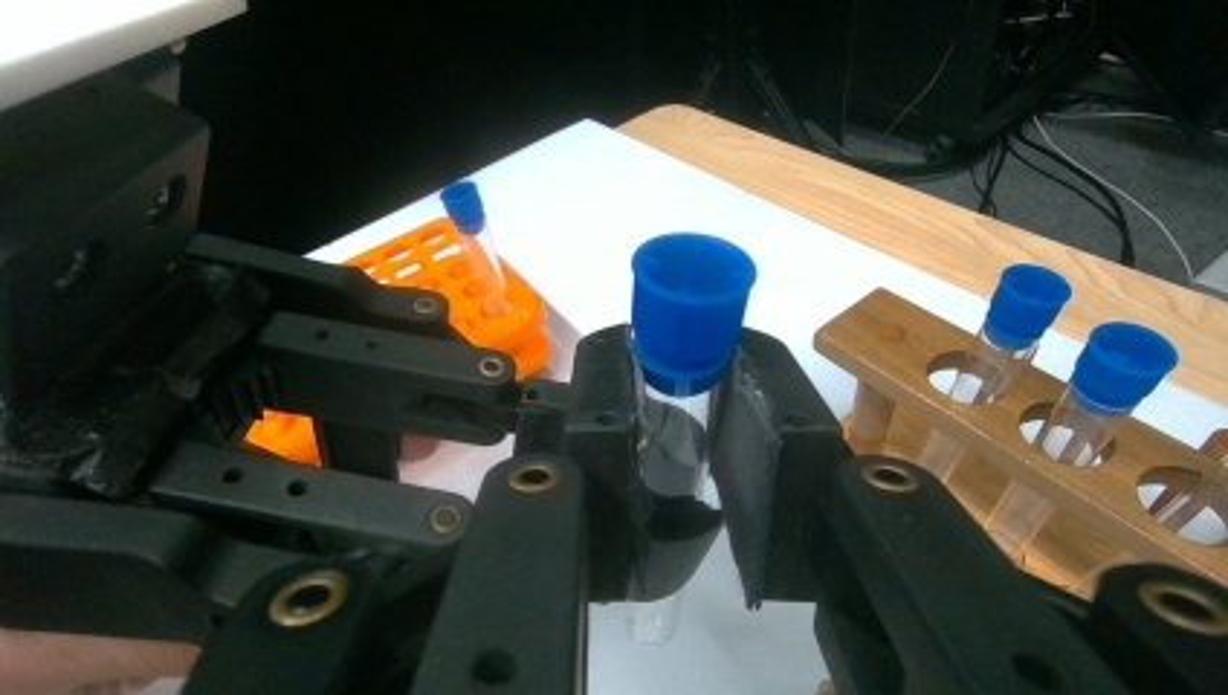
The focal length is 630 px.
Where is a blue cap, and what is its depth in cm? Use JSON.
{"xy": [693, 267], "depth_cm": 7.3}
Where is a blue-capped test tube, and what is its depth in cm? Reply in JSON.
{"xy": [1029, 296], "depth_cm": 15.8}
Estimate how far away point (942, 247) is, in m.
0.399
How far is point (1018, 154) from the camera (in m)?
1.525
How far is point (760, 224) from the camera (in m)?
0.413
